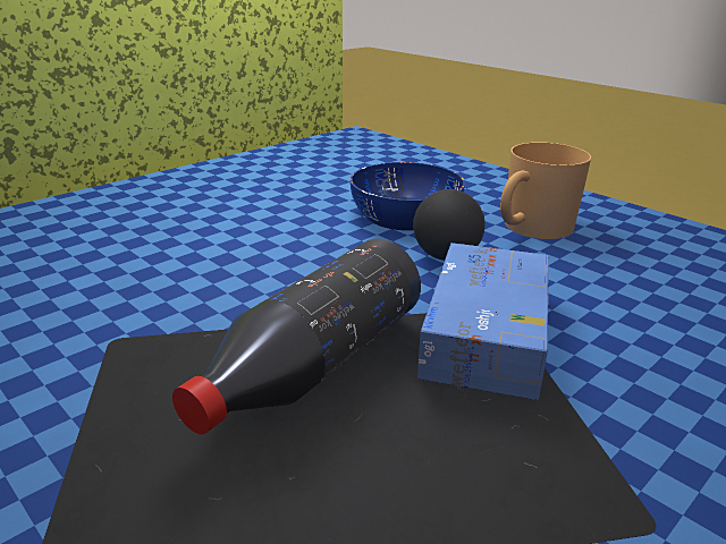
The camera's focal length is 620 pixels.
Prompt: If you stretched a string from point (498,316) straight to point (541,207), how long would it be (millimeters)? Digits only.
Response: 234

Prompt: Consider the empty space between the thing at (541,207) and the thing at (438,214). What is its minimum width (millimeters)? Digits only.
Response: 31

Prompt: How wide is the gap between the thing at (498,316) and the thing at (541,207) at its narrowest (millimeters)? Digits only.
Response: 97

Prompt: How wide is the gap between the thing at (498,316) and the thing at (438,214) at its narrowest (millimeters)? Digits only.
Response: 20

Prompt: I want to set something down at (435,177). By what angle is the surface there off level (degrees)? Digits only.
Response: 78

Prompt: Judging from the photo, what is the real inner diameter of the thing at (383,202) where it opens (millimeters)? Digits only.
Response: 120

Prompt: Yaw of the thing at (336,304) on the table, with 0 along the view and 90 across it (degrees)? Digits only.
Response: 35

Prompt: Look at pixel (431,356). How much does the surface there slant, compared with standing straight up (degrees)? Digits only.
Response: 0

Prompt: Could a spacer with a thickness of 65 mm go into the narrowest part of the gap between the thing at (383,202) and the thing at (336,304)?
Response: Yes

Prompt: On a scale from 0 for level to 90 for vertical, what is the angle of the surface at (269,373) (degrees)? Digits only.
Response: 68

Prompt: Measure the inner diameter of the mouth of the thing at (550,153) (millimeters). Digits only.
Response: 76

